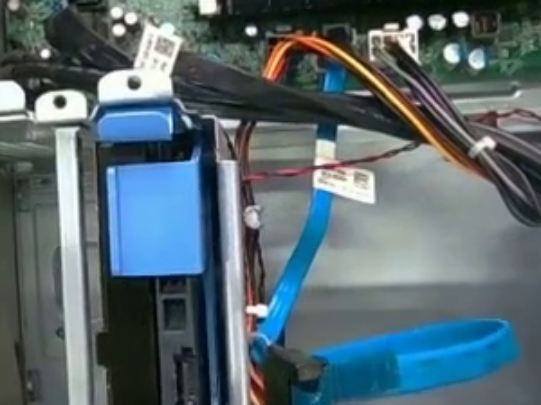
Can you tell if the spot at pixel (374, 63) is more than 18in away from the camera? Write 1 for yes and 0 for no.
0

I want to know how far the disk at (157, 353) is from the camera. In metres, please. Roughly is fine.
I'd say 0.17m.

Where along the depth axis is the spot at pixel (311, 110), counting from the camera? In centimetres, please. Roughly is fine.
About 25cm from the camera.

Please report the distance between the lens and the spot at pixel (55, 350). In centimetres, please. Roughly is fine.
The depth is 32cm.

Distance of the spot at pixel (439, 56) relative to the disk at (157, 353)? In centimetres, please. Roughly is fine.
19cm or so.

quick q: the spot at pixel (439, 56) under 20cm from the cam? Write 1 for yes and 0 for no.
0

